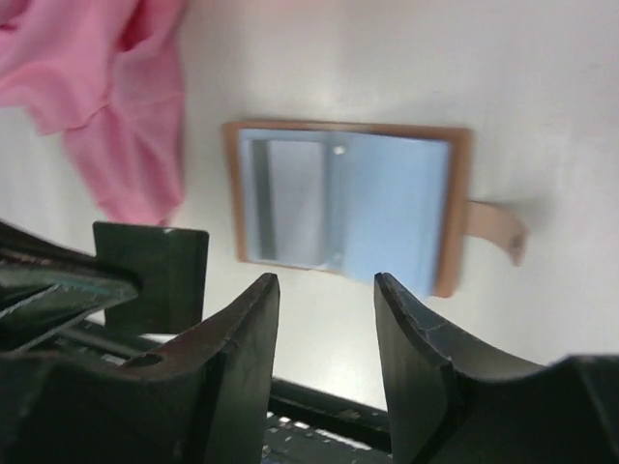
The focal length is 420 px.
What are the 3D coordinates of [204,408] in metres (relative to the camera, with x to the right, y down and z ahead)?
(-0.015, 0.026, 0.061)

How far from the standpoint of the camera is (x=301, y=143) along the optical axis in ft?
0.859

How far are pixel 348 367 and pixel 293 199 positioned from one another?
0.461 ft

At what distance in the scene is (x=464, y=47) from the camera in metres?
0.217

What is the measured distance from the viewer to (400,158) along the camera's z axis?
236 millimetres

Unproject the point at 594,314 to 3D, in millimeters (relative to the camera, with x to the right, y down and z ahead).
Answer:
(165, 48, 233)

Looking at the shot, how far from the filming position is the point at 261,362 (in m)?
0.106

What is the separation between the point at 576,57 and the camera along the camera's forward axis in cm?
19.8

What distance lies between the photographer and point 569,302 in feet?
0.776

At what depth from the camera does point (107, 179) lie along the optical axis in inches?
13.54

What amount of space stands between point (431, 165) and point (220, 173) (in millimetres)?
157

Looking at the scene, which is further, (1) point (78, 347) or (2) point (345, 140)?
(1) point (78, 347)

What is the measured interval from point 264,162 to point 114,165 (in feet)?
0.452

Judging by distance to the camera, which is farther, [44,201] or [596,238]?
[44,201]

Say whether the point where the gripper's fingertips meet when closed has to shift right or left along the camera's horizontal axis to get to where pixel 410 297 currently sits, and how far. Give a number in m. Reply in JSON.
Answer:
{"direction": "right", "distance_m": 0.022}

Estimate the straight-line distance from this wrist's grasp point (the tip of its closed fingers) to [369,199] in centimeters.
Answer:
11.7

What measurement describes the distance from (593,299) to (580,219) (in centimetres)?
4.9

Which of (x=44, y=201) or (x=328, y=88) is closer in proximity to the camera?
(x=328, y=88)

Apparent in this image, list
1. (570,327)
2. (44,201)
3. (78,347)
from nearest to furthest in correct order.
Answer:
(570,327), (44,201), (78,347)

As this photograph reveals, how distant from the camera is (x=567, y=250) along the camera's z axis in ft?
0.747

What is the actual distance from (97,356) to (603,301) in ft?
1.511

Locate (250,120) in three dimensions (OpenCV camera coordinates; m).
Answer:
(-0.040, -0.076, 0.285)

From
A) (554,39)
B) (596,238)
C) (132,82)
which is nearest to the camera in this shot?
(554,39)

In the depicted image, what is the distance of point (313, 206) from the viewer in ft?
0.900

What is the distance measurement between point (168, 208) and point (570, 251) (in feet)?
0.908

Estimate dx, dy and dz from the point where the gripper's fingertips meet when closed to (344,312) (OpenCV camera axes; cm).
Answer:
(2.0, 4.2, 15.6)

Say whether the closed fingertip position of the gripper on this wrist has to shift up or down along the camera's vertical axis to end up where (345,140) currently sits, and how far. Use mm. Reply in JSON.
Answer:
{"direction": "up", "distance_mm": 74}
